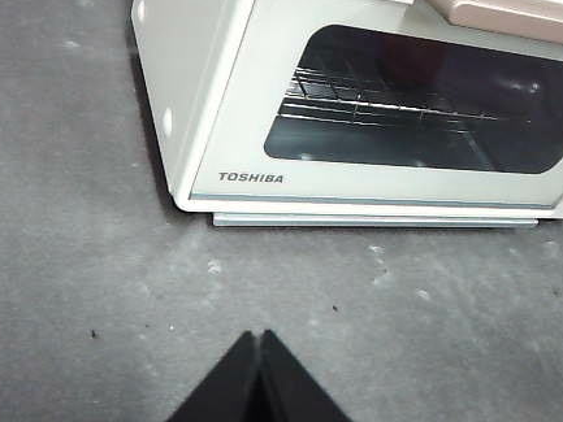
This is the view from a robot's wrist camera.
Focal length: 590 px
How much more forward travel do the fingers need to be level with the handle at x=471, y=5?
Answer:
Roughly 6.4 in
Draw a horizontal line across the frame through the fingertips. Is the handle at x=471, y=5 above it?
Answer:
Yes
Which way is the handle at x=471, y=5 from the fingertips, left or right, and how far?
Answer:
3.5 in right
